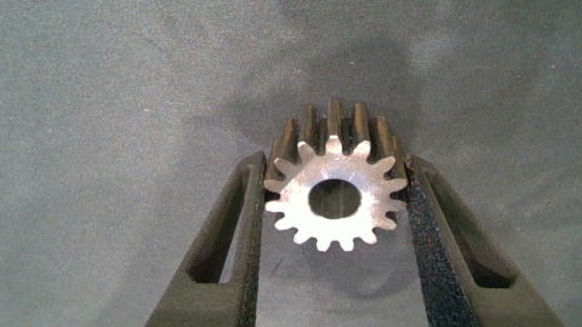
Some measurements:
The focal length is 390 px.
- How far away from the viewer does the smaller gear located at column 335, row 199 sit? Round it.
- 12 cm, roughly.
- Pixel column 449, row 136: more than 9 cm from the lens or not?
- Yes.
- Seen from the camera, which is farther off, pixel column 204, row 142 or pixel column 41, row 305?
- I think pixel column 41, row 305.
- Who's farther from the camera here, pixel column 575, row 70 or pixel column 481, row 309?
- That would be pixel column 575, row 70.
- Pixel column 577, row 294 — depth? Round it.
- Approximately 16 cm.
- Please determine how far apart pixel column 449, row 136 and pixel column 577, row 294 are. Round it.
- That's roughly 10 cm.
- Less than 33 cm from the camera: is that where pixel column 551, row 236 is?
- Yes.
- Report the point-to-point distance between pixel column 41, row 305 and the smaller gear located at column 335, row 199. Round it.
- 16 cm or so.
